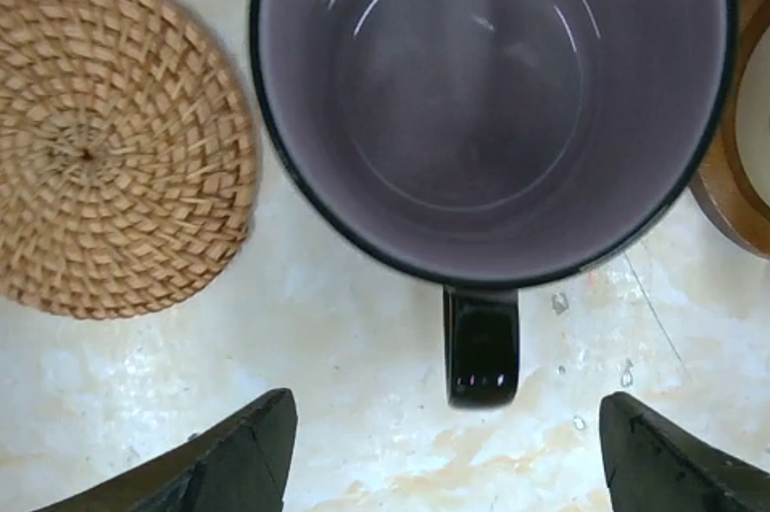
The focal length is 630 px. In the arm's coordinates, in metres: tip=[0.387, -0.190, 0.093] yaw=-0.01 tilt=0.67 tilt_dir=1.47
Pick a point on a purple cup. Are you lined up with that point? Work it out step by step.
Purple cup: at (492, 110)
Where the gripper would land, going straight down: (437, 339)
Error right in the picture: about 0.017 m
Error up in the picture: about 0.075 m
Picture right, in the arm's axes = (cos(yaw), sin(yaw)) = (cos(-0.01), sin(-0.01)) = (1.000, -0.010)
Picture up, in the arm's axes = (-sin(yaw), cos(yaw)) = (0.010, 1.000)
Move = error right * picture right + error up * picture up = 0.017 * (1.000, -0.010) + 0.075 * (0.010, 1.000) = (0.018, 0.075) m
Goal = tip + move = (0.387, -0.190) + (0.018, 0.075) = (0.405, -0.115) m
Length of the move = sqrt(0.018^2 + 0.075^2) = 0.077 m
Lined up (within 0.02 m)? 0.077 >= 0.02, so no
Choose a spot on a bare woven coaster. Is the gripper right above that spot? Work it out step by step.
Bare woven coaster: at (91, 145)
Where the gripper would land, going straight down: (437, 339)
Error right in the picture: about -0.107 m
Error up in the picture: about 0.067 m
Picture right, in the arm's axes = (cos(yaw), sin(yaw)) = (cos(-0.01), sin(-0.01)) = (1.000, -0.010)
Picture up, in the arm's axes = (-sin(yaw), cos(yaw)) = (0.010, 1.000)
Move = error right * picture right + error up * picture up = -0.107 * (1.000, -0.010) + 0.067 * (0.010, 1.000) = (-0.106, 0.068) m
Goal = tip + move = (0.387, -0.190) + (-0.106, 0.068) = (0.281, -0.122) m
Length of the move = sqrt((-0.106)^2 + 0.068^2) = 0.126 m
Lined up (within 0.02 m)? 0.126 >= 0.02, so no
